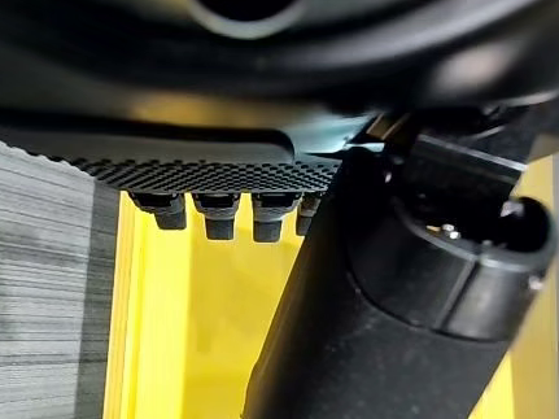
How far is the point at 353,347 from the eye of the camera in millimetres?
62

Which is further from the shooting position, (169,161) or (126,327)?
(126,327)

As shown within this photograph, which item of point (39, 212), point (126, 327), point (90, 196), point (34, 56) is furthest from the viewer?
point (90, 196)

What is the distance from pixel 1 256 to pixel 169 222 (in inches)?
20.98

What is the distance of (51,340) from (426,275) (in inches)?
26.98

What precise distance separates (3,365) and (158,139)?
2.144ft

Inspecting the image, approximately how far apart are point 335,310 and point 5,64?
56 millimetres

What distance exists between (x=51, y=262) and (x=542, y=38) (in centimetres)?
69.4

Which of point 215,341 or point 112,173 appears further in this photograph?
point 215,341

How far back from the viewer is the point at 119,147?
0.064m

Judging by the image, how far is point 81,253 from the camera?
64.6 centimetres

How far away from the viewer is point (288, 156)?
0.232 ft

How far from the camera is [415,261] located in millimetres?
55

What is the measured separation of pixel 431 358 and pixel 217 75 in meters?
0.051

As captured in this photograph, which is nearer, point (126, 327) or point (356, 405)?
point (356, 405)

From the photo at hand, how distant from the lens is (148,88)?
0.052 m

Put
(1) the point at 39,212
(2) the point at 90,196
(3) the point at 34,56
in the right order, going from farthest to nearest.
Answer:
(2) the point at 90,196, (1) the point at 39,212, (3) the point at 34,56

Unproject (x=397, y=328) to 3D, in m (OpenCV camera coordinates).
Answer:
(0.018, 0.018, 0.059)

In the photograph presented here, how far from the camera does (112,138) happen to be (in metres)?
0.060

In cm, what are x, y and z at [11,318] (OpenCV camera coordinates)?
(-40.6, 16.3, 54.6)

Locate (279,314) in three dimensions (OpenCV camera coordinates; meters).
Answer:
(0.000, 0.021, 0.077)

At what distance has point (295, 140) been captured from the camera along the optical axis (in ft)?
0.212

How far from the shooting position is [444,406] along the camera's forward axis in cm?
6.4
